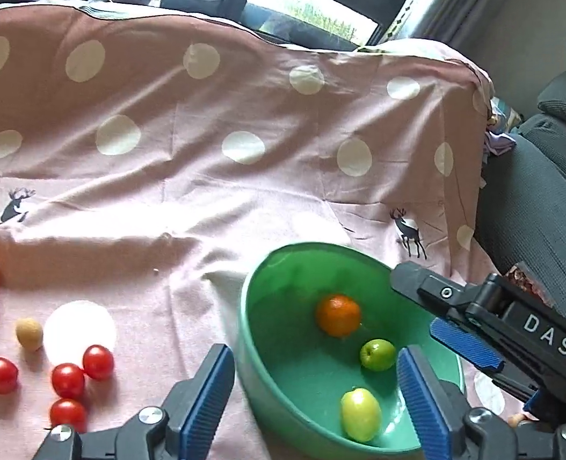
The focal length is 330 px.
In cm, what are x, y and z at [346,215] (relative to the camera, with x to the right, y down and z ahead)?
(10.2, -2.5, 53.2)

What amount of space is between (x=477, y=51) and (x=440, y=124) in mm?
883

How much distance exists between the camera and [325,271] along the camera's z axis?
33.1cm

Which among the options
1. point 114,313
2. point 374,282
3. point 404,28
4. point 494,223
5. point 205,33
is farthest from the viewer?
point 404,28

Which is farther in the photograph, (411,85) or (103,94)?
(411,85)

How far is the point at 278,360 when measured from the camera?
27.8 centimetres

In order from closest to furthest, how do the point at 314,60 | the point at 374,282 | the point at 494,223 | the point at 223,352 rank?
the point at 223,352 < the point at 374,282 < the point at 314,60 < the point at 494,223

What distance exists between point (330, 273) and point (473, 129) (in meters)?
0.519

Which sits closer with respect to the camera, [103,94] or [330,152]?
[103,94]

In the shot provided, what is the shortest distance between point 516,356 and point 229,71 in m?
0.576

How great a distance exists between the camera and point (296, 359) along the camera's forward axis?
0.288m

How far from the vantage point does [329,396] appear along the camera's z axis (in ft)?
0.877

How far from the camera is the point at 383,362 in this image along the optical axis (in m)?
0.295

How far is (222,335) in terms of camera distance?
24.8cm

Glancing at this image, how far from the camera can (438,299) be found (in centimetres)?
13.7

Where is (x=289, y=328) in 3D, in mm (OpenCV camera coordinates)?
(6, 94, 308)

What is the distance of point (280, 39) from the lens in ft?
4.002

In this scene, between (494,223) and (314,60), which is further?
(494,223)

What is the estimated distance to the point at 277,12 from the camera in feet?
3.713

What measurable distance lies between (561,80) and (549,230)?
616 millimetres

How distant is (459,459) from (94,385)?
0.249 metres

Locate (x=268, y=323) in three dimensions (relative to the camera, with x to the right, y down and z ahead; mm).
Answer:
(-15, 86, 298)

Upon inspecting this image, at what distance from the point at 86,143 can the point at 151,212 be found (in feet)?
0.517
